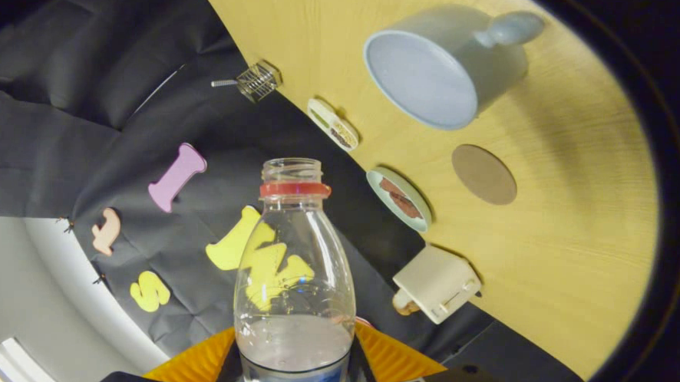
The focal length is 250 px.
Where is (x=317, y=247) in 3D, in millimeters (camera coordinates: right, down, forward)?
(-9, 26, 101)

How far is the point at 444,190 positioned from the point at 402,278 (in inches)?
12.87

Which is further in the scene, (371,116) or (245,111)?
(245,111)

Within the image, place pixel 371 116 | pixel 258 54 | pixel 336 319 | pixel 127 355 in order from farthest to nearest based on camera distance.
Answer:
1. pixel 127 355
2. pixel 258 54
3. pixel 371 116
4. pixel 336 319

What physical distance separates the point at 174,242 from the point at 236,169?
1.436ft

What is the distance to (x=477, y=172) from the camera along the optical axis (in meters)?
0.269

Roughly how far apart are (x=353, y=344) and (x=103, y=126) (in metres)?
1.289

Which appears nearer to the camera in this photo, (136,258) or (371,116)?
(371,116)

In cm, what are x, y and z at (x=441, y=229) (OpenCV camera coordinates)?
(25.3, 9.8, 57.7)

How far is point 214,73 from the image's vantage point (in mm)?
834

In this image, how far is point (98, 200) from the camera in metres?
0.819

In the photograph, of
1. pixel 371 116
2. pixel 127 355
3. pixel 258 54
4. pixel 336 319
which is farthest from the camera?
pixel 127 355

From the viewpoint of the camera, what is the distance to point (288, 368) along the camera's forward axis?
0.258 ft

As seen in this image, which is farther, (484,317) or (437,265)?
(484,317)

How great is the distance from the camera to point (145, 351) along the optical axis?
0.808m

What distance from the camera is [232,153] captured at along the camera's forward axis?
82.6 cm

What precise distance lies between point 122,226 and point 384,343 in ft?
4.104

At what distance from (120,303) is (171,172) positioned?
911 mm

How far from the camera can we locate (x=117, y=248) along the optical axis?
82.8cm

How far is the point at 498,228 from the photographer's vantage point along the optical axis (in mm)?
312

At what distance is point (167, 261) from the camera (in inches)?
32.69

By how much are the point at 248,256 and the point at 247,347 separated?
4.8cm

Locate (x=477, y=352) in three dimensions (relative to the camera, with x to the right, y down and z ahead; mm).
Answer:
(591, 661, 669)
